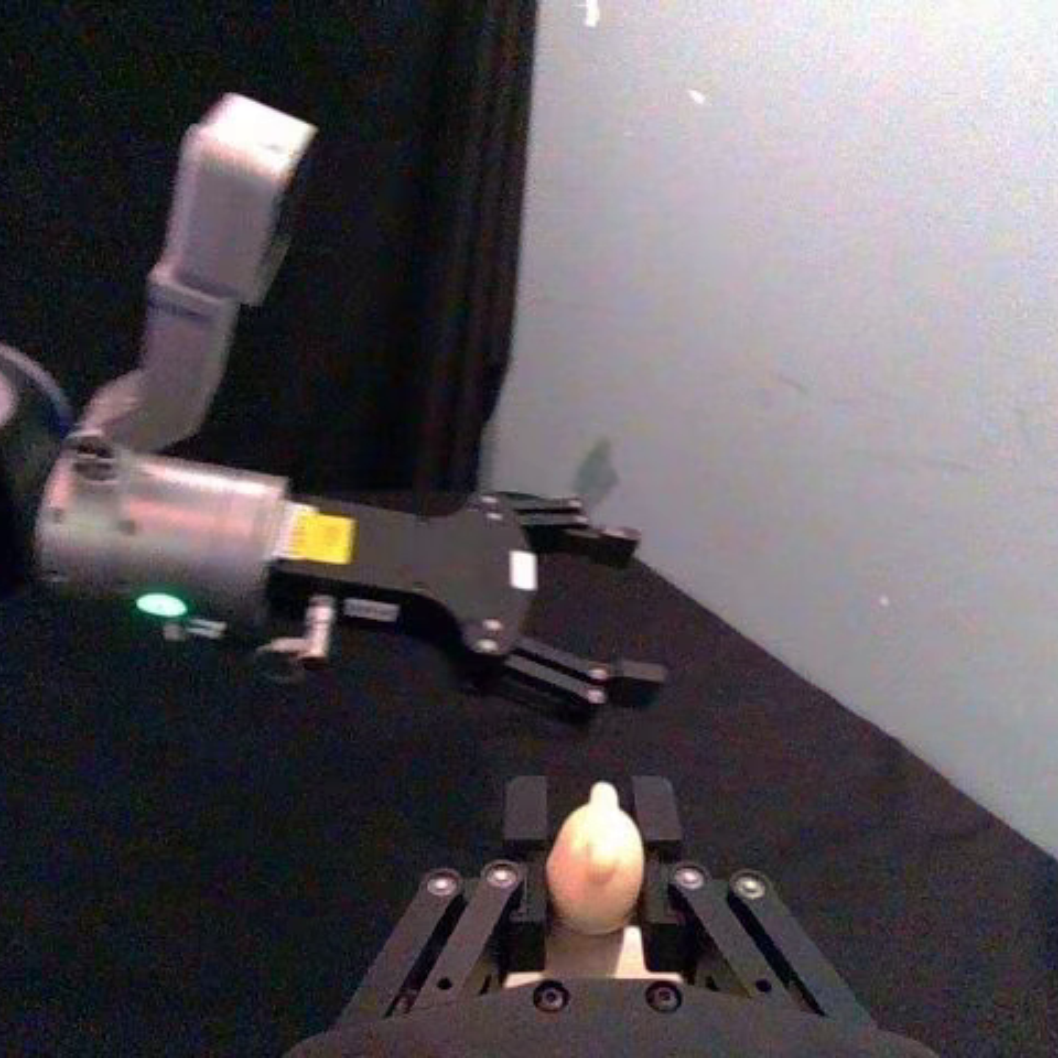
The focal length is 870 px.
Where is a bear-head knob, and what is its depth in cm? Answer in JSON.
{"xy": [596, 851], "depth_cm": 13.7}
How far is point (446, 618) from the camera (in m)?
0.315
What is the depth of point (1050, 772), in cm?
44.8
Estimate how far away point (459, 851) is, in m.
0.370
